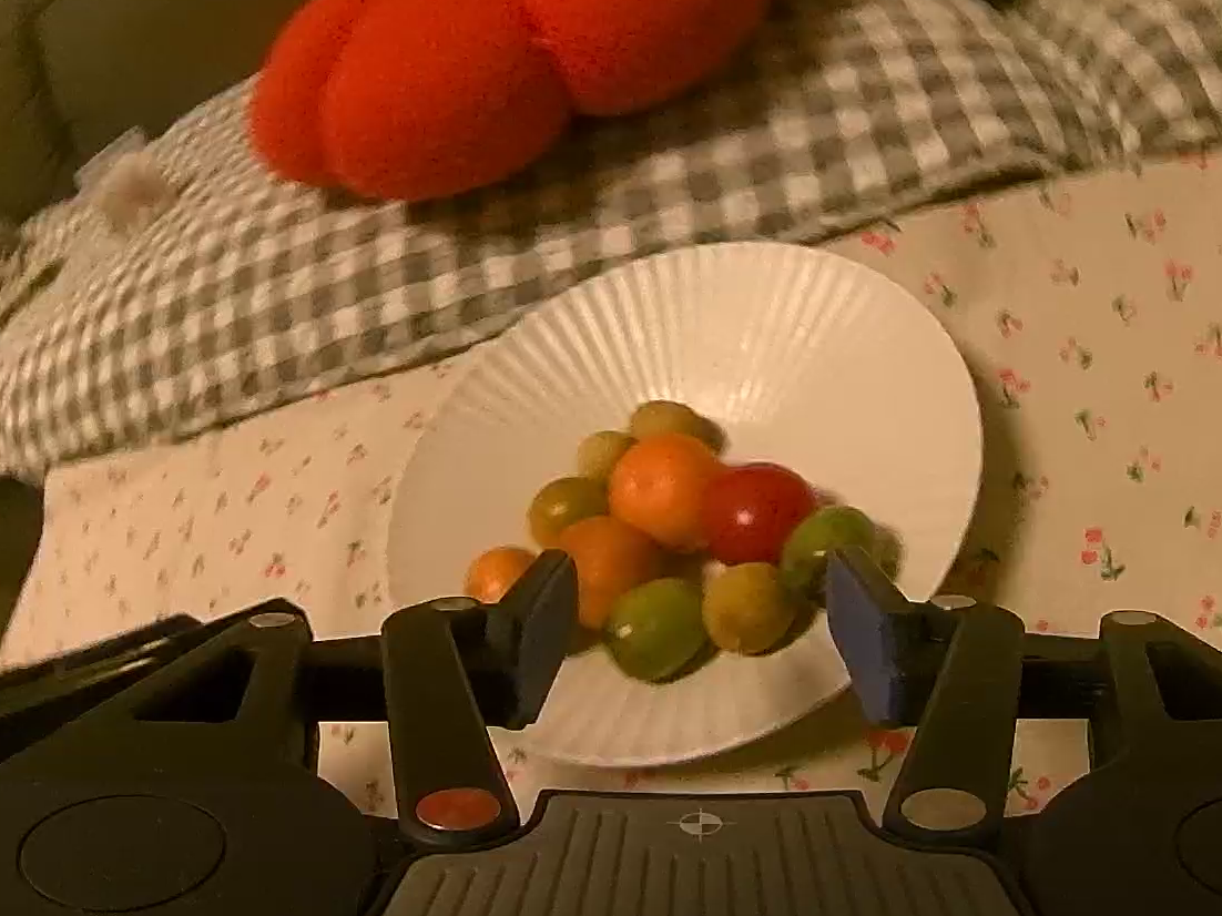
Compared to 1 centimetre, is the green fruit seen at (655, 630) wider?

Yep

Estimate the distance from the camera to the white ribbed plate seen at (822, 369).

It's roughly 30.0 centimetres from the lens.

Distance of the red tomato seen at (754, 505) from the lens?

24.3 centimetres from the camera.

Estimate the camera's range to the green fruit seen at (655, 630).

22.7 centimetres.

